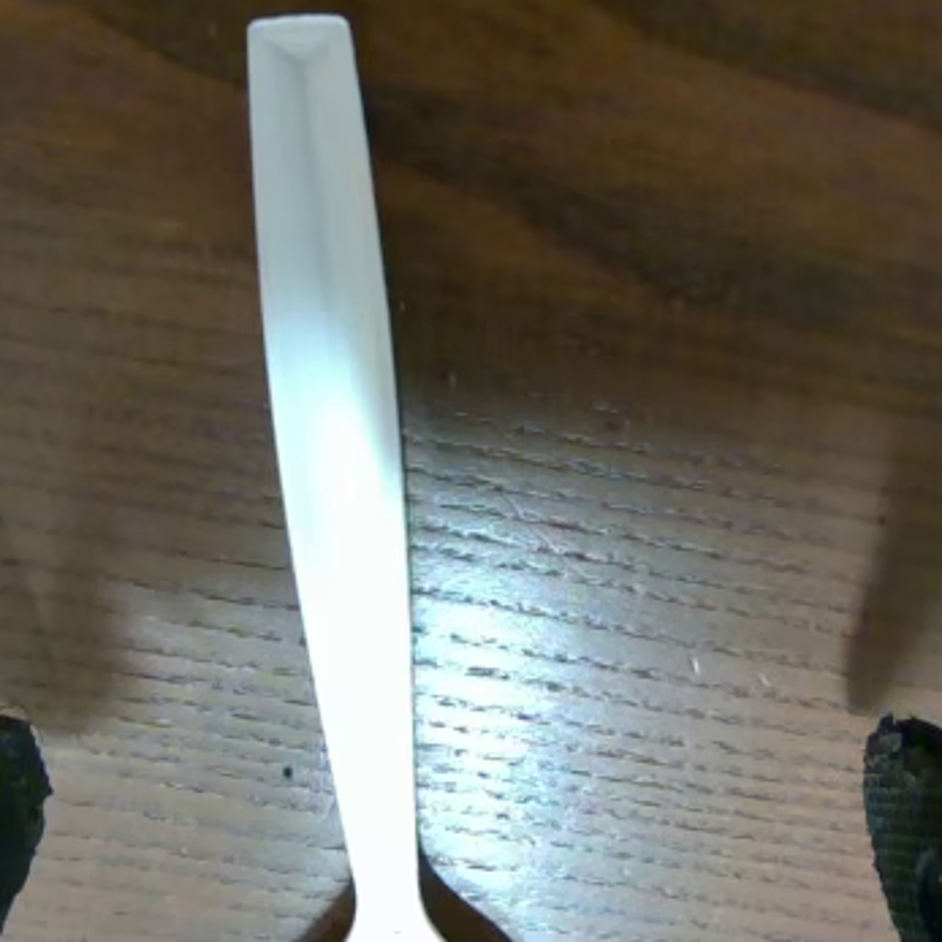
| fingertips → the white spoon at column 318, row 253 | 5.5 cm. |
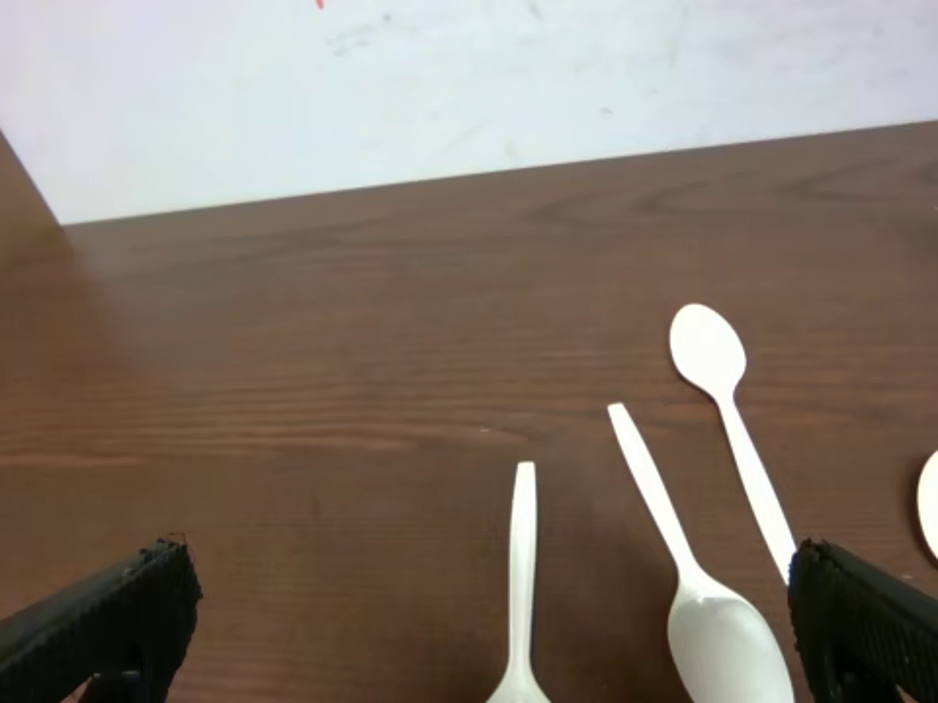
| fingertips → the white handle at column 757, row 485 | 22.6 cm. |
